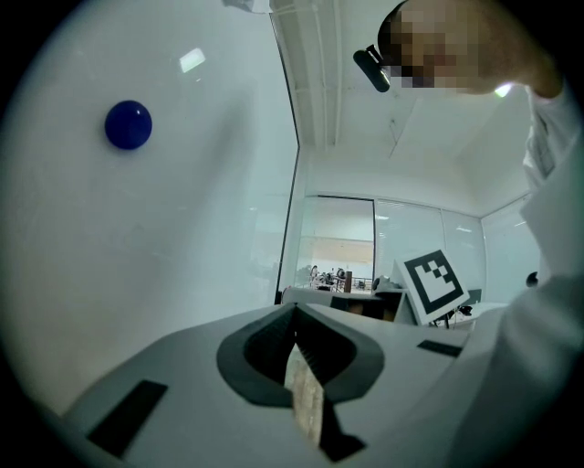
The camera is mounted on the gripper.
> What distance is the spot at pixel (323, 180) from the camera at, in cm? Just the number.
212.3
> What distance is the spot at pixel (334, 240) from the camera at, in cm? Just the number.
209.9
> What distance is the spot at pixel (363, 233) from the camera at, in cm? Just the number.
193.2
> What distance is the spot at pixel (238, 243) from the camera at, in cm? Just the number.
18.0
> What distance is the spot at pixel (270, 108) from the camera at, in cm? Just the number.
21.5
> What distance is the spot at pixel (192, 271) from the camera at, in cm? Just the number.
10.5
